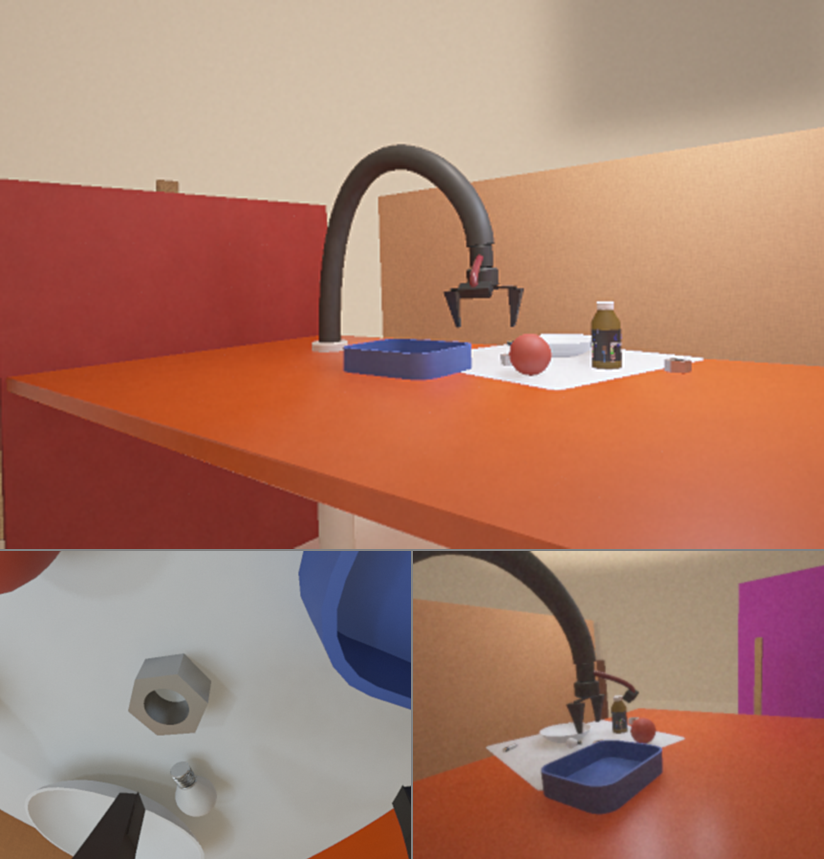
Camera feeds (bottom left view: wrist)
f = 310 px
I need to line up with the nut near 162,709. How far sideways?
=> It's 2.2 inches to the left.
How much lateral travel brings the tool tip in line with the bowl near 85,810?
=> I'd say 6.2 inches to the left.
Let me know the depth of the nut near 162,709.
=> Looks like 6.8 inches.
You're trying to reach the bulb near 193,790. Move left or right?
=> Left, no doubt.
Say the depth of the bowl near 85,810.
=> It's about 10.1 inches away.
